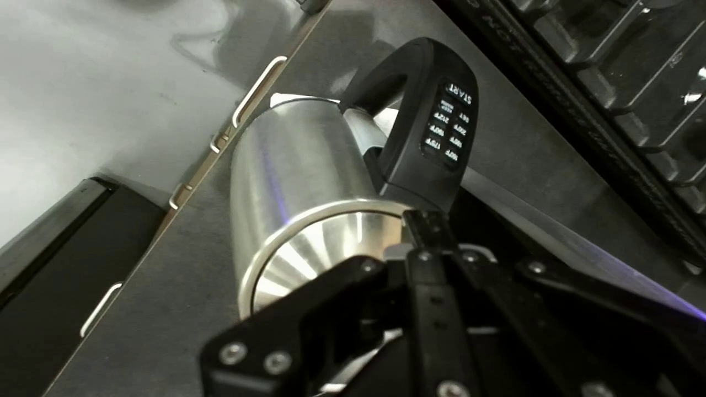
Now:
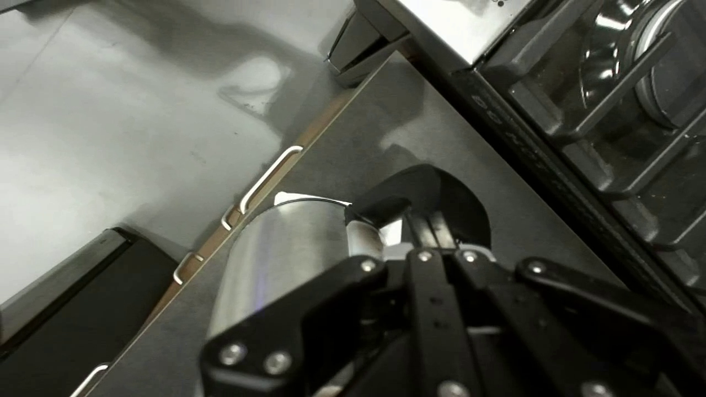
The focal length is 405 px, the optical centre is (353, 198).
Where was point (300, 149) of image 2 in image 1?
[284, 59]
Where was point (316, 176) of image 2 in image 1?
[308, 76]
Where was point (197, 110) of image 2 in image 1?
[160, 48]
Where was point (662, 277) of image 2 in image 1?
[618, 143]
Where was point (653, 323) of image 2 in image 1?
on the gripper
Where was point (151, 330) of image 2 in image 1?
[167, 235]
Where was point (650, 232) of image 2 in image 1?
[609, 100]
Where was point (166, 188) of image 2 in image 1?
[139, 134]
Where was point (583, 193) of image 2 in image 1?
[552, 68]
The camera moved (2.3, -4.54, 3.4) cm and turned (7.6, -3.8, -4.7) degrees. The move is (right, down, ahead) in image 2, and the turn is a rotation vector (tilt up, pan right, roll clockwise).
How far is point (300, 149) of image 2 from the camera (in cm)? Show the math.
Match in image 1: (284, 59)
Lens distortion: small
Without the rotation = (284, 59) rotated by (-7.6, 3.8, 4.7) degrees = (322, 114)
Disparity in y = 114 - 149 = -35 px
Pixels from centre = 114 - 198 = -84 px
Depth = (focal length · move down - pixels from centre · move ahead) / disparity = (405 · (-4.54) - (-84) · 3.4) / (-35) = (-1838.7 - (-285.6)) / (-35) = -1553.1 / (-35) = 44.4 cm
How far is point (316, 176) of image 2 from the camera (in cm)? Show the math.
Match in image 1: (308, 76)
Lens distortion: small
Without the rotation = (308, 76) rotated by (-7.6, 3.8, 4.7) degrees = (344, 131)
Disparity in y = 131 - 176 = -45 px
Pixels from centre = 131 - 198 = -67 px
Depth = (focal length · move down - pixels from centre · move ahead) / disparity = (405 · (-4.54) - (-67) · 3.4) / (-45) = (-1838.7 - (-227.8)) / (-45) = -1610.9 / (-45) = 35.8 cm
